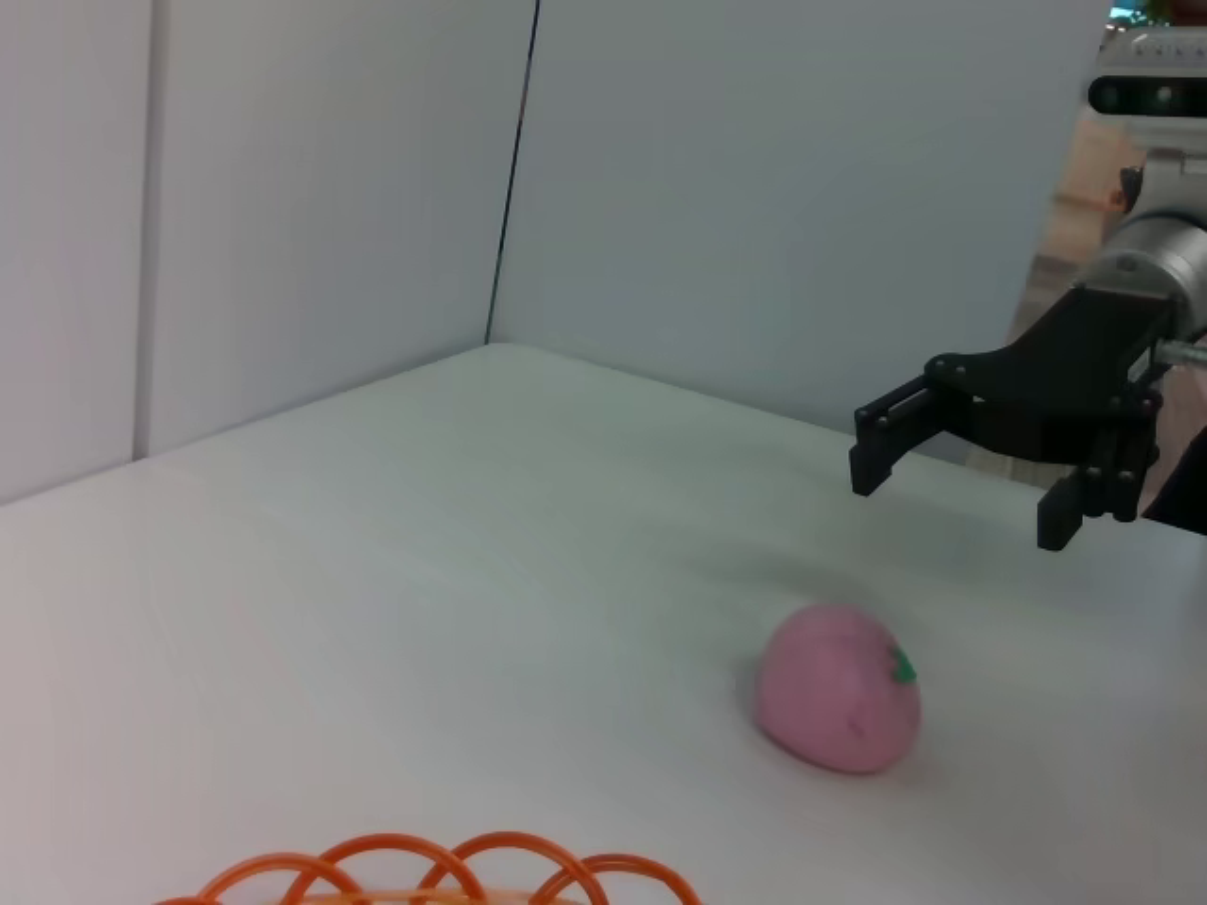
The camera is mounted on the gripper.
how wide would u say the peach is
5.7 cm.
